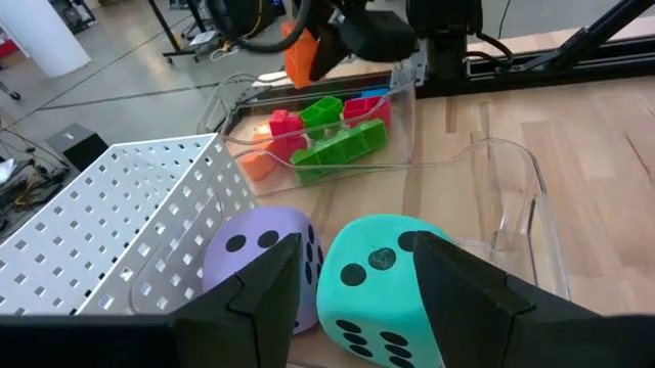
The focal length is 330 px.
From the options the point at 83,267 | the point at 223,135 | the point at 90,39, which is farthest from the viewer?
the point at 90,39

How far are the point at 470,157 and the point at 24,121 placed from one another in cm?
537.4

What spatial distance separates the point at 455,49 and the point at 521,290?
46.3 cm

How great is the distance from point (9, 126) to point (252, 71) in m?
2.96

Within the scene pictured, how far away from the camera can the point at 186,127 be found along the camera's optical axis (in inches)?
111.14

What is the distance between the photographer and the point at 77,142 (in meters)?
2.64

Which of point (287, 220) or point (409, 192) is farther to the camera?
point (409, 192)

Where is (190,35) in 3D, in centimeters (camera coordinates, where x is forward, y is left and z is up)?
(463.3, 196.4, 214.3)

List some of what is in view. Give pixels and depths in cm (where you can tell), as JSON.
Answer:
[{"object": "purple die", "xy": [256, 255]}, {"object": "teal die", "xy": [384, 281], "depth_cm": 20.0}]

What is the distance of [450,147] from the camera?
0.40 m

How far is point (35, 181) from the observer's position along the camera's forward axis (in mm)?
2758

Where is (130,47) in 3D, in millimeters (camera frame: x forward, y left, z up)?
(5131, 3125, 2188)

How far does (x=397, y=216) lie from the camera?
0.24 meters

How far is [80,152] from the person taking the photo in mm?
2666

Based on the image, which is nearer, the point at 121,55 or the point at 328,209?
the point at 328,209

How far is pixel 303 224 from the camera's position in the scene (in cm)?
26.2

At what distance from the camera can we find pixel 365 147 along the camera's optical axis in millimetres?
425

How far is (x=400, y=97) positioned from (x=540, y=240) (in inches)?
10.79
